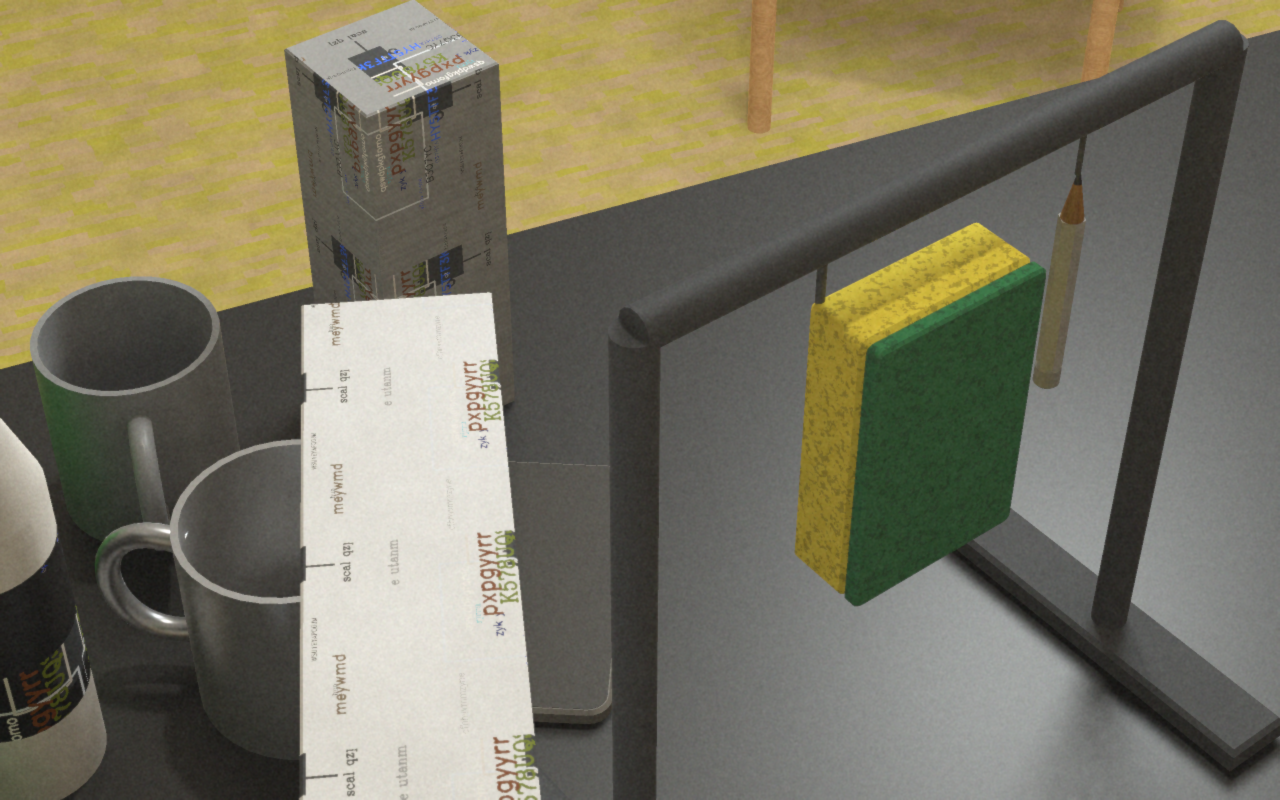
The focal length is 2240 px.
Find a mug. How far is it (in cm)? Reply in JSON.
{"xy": [138, 425], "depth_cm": 90.6}
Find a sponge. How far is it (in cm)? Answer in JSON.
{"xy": [915, 410], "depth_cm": 67.9}
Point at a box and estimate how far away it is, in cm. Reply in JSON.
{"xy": [402, 165], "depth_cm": 90.9}
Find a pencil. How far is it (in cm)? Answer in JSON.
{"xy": [1060, 289], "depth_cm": 74.8}
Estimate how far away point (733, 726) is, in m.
0.888
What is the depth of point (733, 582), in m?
0.947
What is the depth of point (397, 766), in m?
0.511
